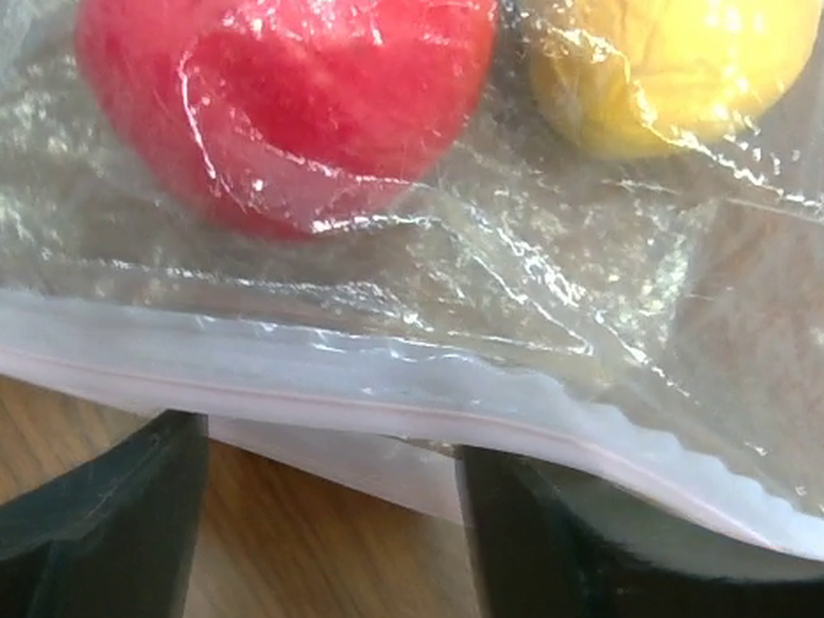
Query: Seen from the camera, is the motion right or left when the hand shifts sideways from where the red fruit near 283,50 is to where the yellow fruit near 671,9 is?
Result: right
Query: Nudging the red fruit near 283,50 so it sits further from the image's vertical centre line means moving it which way, left or right?
Result: left
